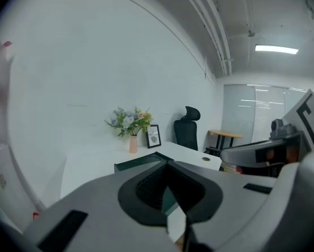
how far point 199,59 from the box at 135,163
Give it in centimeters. 212.0 centimeters.
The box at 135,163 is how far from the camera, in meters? 0.368 meters.
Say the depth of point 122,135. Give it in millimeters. 555 millimeters.
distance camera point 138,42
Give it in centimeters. 54.4 centimeters.
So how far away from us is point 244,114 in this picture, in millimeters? 2001 millimeters.
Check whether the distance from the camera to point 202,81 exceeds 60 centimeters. Yes.
